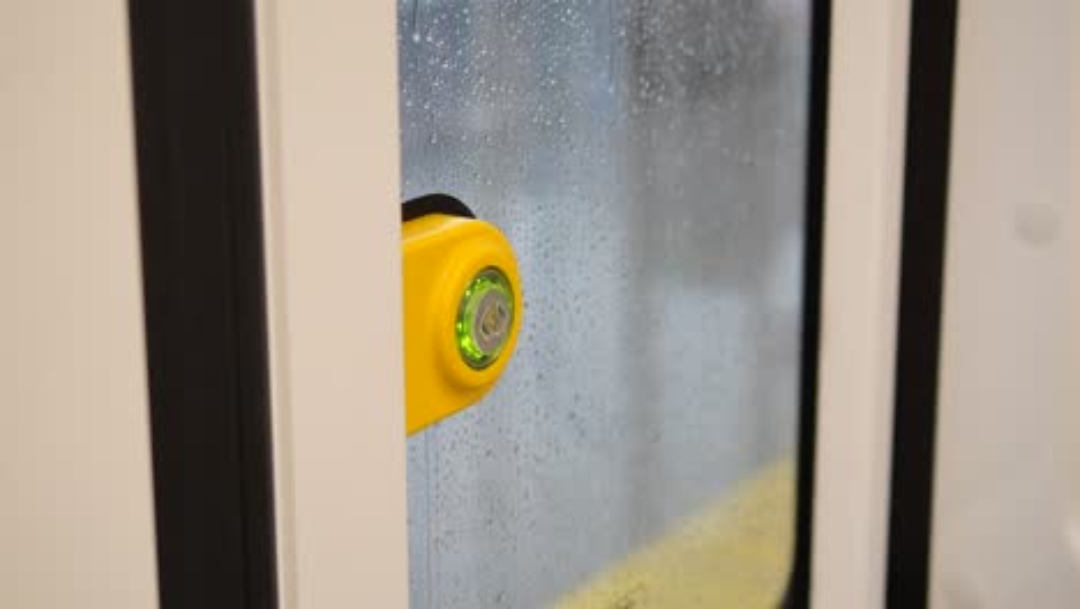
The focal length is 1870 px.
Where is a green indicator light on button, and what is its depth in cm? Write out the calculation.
Pixel: (485, 319)
Edges: (474, 367), (495, 268)
Span in pixels = √((495 − 474)² + (367 − 268)²) = 101 px
Real span ≈ 4.3 cm
Distance from the camera = focal length × real span ÷ span in pixels = 1870 × 4.3 ÷ 101 = 79.6 cm
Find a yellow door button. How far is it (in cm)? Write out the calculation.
Pixel: (455, 312)
Edges: (446, 416), (455, 201)
Span in pixels = √((455 − 446)² + (416 − 201)²) = 215 px
Real span ≈ 8.9 cm
Distance from the camera = focal length × real span ÷ span in pixels = 1870 × 8.9 ÷ 215 = 77.4 cm
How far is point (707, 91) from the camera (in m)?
1.034
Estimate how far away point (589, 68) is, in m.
0.920
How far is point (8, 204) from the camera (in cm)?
60.0
